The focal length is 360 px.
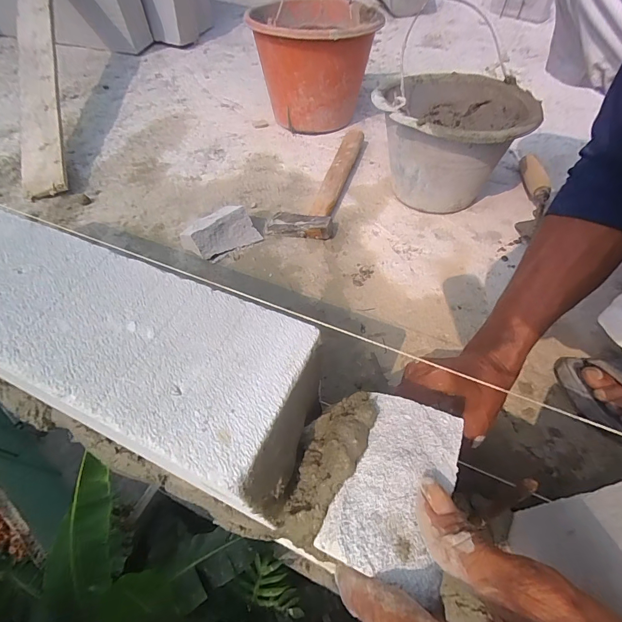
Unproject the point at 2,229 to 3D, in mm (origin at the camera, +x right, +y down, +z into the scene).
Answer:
(-239, -63, 276)

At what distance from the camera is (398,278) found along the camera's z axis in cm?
55.2

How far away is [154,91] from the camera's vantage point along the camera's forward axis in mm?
1002

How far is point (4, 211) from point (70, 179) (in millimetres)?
551

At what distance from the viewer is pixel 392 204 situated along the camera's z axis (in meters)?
0.666

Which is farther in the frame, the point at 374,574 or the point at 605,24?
the point at 605,24

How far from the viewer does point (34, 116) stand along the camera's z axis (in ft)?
2.501

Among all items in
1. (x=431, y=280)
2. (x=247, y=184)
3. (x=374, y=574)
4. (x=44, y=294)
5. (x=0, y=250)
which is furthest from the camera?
(x=247, y=184)

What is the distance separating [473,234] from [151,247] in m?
0.554

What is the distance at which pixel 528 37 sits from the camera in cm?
116.7

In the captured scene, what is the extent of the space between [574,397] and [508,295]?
16.3 cm

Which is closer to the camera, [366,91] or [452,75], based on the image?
[452,75]

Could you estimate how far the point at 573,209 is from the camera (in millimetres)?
335

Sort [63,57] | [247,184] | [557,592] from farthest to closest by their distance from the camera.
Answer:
[63,57], [247,184], [557,592]

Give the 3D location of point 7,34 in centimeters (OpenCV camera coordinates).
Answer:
(-110.4, -100.6, 129.7)

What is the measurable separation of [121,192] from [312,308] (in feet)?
1.636

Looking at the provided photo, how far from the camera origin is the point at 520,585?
13.3cm

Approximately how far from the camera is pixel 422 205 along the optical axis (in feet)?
2.077

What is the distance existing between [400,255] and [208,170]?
17.92 inches

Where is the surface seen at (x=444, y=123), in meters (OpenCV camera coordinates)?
(0.188, -0.265, 0.504)

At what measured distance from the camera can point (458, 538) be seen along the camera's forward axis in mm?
158

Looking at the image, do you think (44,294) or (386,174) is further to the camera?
(386,174)

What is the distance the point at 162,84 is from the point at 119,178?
18.53 inches
